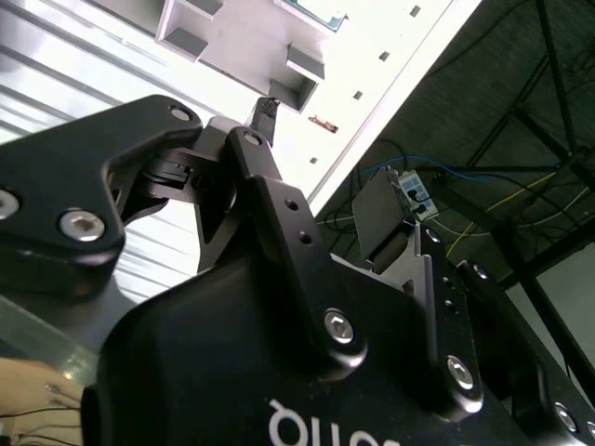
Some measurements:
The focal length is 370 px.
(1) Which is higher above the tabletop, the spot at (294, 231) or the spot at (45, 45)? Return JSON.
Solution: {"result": "spot at (294, 231)"}
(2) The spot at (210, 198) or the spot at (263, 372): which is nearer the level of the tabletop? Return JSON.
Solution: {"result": "spot at (210, 198)"}
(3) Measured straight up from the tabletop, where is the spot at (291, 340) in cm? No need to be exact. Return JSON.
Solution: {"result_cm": 30}
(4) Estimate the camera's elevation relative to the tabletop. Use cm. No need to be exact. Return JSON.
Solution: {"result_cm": 33}
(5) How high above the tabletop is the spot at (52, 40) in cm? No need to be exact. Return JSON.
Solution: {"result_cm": 0}
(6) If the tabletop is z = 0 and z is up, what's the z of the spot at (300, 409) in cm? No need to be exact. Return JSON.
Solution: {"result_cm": 31}
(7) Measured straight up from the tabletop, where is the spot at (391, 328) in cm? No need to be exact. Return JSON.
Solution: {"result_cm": 28}
